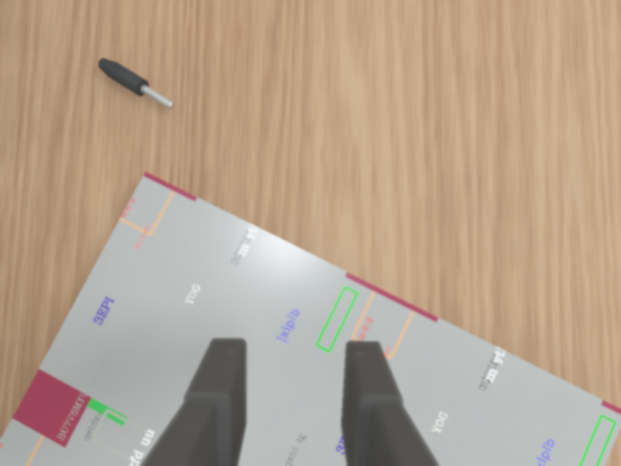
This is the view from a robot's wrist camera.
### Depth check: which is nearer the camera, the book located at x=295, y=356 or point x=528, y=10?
The book located at x=295, y=356.

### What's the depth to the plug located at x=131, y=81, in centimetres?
About 17.5 centimetres.

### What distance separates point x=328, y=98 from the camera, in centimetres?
About 18.1 centimetres.

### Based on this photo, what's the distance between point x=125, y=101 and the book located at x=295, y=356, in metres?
About 0.152 metres.

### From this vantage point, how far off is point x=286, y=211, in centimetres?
About 17.7 centimetres.

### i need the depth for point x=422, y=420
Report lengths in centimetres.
About 15.5 centimetres.

